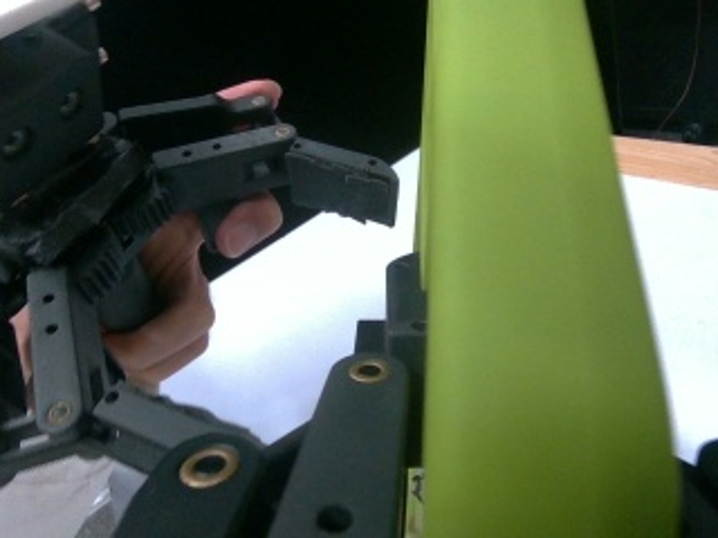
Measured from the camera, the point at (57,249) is 5in away.
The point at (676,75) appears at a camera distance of 53in.
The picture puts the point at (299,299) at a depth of 19in.
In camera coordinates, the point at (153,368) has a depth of 8in.
